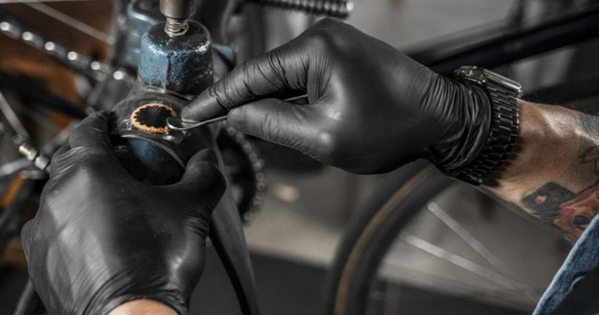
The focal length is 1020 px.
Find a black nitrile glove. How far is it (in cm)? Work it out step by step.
Position in the image: (350, 103)
Edges: (203, 93), (489, 121)
Size in pixels = sqrt((489 - 203)^2 + (121 - 93)^2) = 287 px
Actual size ≈ 16.9 cm
Depth = focal length * actual size / size in pixels = 1020 * 16.9 / 287 = 60.1 cm
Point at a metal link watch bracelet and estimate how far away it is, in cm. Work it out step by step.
Position in the image: (499, 122)
Edges: (479, 184), (496, 73)
Size in pixels = sqrt((496 - 479)^2 + (184 - 73)^2) = 112 px
Actual size ≈ 7.1 cm
Depth = focal length * actual size / size in pixels = 1020 * 7.1 / 112 = 64.7 cm
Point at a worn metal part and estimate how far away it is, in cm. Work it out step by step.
Position in the image: (177, 60)
Edges: (140, 55), (212, 64)
Size in pixels = sqrt((212 - 140)^2 + (64 - 55)^2) = 73 px
Actual size ≈ 4.4 cm
Depth = focal length * actual size / size in pixels = 1020 * 4.4 / 73 = 61.5 cm
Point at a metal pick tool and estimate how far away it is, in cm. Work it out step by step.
Position in the image: (192, 123)
Edges: (167, 126), (307, 98)
Size in pixels = sqrt((307 - 167)^2 + (126 - 98)^2) = 143 px
Actual size ≈ 8.5 cm
Depth = focal length * actual size / size in pixels = 1020 * 8.5 / 143 = 60.6 cm
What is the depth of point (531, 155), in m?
0.677
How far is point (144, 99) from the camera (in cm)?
62.5
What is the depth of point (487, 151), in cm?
64.6
